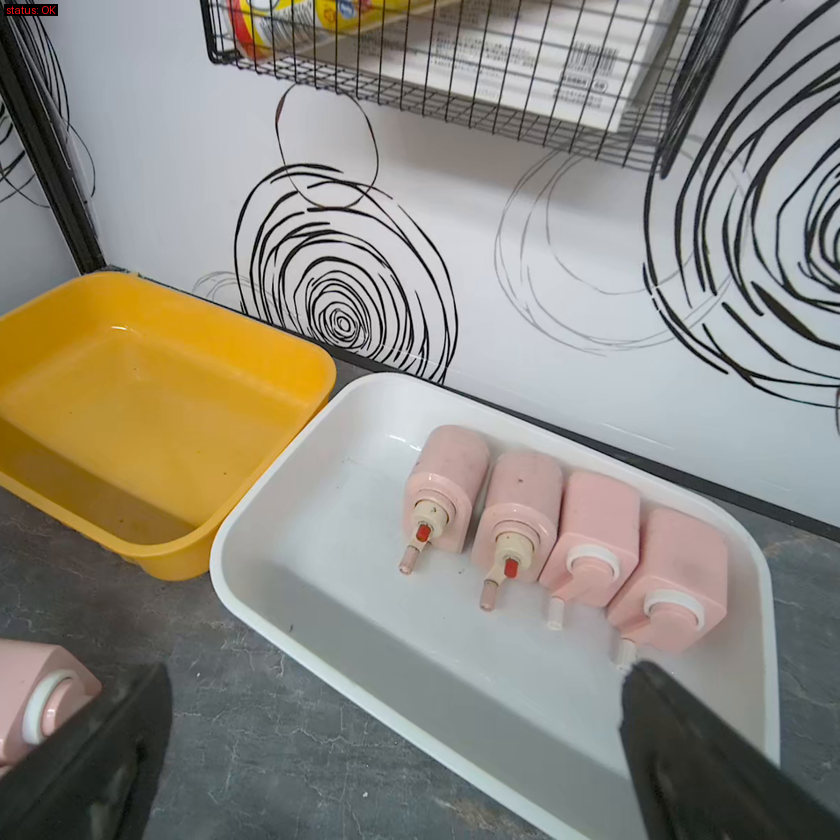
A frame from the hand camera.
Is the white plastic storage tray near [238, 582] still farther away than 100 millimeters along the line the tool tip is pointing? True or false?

True

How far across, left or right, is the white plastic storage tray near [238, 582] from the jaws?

Left 112 millimeters

